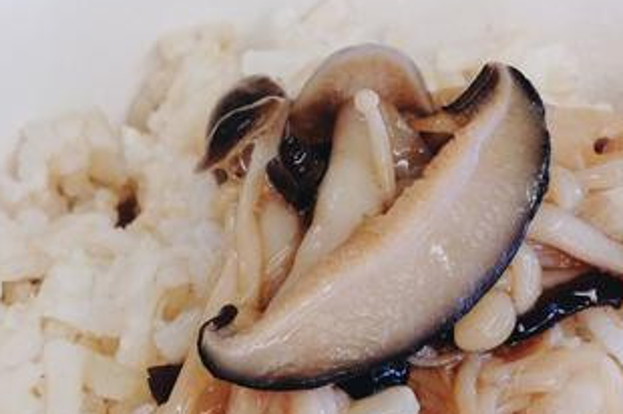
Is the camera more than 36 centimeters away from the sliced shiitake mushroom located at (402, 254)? No
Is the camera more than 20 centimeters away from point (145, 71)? Yes
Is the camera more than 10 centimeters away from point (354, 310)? Yes
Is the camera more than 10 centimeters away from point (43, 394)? Yes
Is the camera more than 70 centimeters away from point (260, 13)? No
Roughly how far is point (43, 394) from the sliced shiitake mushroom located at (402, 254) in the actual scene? Roughly 5.1 centimeters
